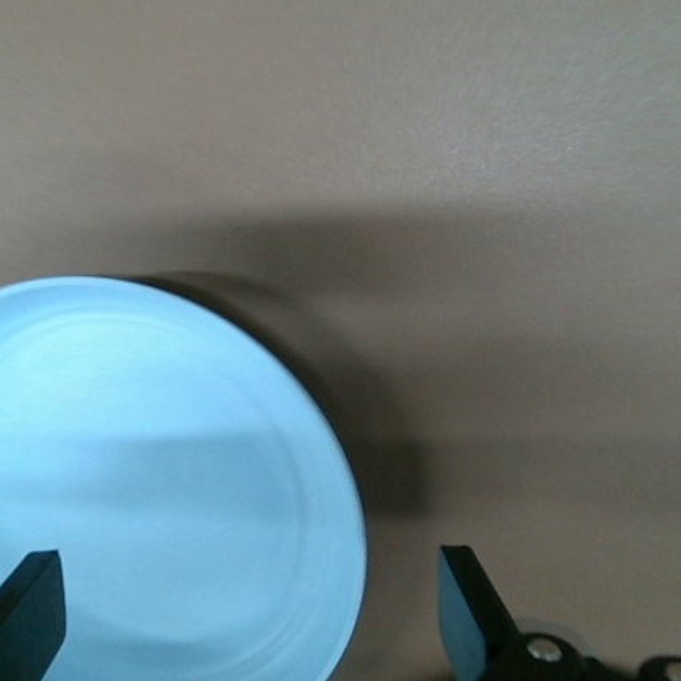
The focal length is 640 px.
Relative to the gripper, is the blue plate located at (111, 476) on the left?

Yes.

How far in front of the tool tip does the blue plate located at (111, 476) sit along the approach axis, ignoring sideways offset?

Something like 3.9 inches.

